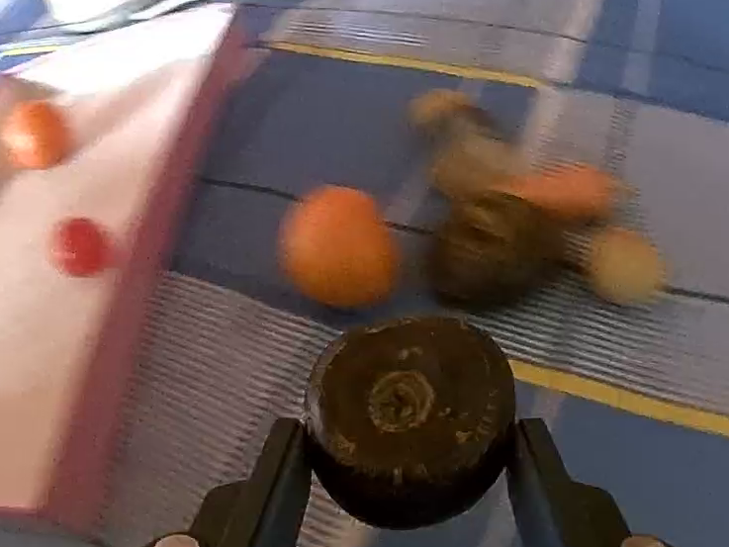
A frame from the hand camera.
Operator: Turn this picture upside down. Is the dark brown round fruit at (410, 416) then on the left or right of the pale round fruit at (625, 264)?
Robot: right
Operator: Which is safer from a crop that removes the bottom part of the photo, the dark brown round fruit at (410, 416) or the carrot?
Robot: the carrot
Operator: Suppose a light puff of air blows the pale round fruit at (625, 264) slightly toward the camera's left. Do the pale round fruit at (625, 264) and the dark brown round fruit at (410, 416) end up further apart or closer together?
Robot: closer together
